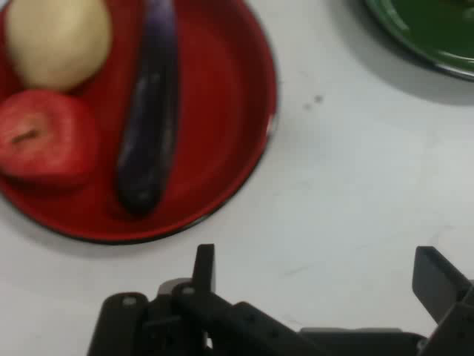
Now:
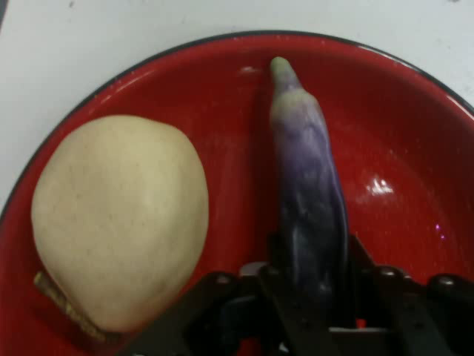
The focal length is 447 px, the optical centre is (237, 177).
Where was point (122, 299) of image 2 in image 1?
[46, 61]
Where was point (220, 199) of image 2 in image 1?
[121, 39]
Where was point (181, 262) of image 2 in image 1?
[83, 53]
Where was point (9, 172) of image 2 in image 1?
out of view
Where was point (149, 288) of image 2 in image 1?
[62, 59]
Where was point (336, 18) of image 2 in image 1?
out of view
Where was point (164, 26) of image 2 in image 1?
out of view
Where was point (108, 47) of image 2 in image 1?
out of view
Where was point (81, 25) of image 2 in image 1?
out of view
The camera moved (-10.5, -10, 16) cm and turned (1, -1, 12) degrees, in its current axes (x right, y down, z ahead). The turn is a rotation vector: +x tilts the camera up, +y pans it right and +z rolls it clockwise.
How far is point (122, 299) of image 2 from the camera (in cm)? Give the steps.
In image 1: (46, 61)
Lens distortion: small
With the camera's turn undone = (46, 61) rotated by (-1, 1, -12) degrees = (37, 111)
Parallax in y = 111 - 299 = -188 px
Pixels from centre = 111 - 177 = -66 px
Depth = (focal length · move down - pixels from centre · move ahead) / parallax = (447 · (-10) - (-66) · 16) / (-188) = (-4470 - (-1056)) / (-188) = -3414 / (-188) = 18.2 cm
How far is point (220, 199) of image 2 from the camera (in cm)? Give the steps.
In image 1: (121, 39)
Lens distortion: small
With the camera's turn undone = (121, 39) rotated by (-1, 1, -12) degrees = (105, 74)
Parallax in y = 74 - 199 = -125 px
Pixels from centre = 74 - 177 = -103 px
Depth = (focal length · move down - pixels from centre · move ahead) / parallax = (447 · (-10) - (-103) · 16) / (-125) = (-4470 - (-1648)) / (-125) = -2822 / (-125) = 22.6 cm
